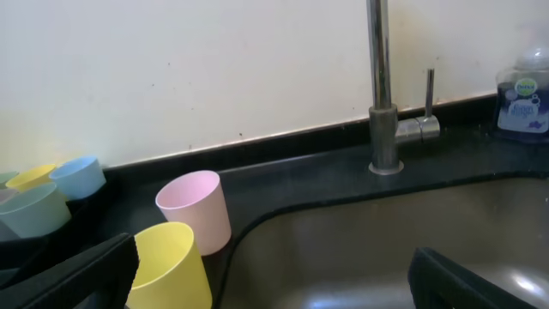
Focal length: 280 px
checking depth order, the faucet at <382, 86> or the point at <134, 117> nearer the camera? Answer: The faucet at <382, 86> is closer to the camera.
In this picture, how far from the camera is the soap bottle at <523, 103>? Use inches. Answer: I'd say 15.2 in.
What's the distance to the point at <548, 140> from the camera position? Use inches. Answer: I'd estimate 15.2 in.
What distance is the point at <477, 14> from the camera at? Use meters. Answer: Estimated at 0.419 m.
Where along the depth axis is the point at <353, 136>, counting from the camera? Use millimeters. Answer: It's 478 mm away.
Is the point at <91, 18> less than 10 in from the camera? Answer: No
